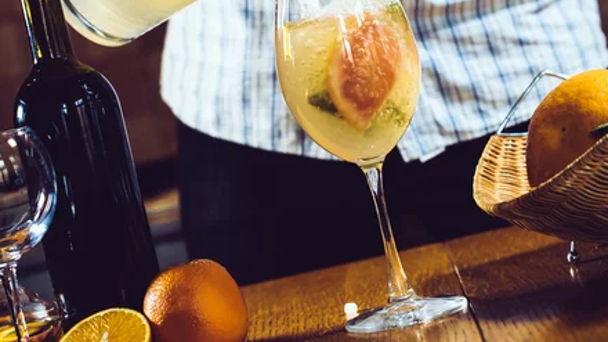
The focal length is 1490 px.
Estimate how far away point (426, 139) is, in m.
1.35
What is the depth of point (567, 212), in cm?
89.4
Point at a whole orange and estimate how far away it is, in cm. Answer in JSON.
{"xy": [572, 121], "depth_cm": 92.1}
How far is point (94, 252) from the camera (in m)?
1.00
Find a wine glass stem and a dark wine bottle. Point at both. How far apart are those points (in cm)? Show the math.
Wine glass stem: pixel (387, 238), depth ≈ 96.7 cm
Dark wine bottle: pixel (82, 161), depth ≈ 100.9 cm
Gap in the image plane ≈ 20.9 cm
Depth gap = 100.9 - 96.7 = 4.2 cm
Straight-line distance = √(gap in the image plane² + depth gap²) = √(20.9² + 4.2²) = 21.3 cm
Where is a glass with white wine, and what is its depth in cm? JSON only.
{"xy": [355, 100], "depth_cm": 98.0}
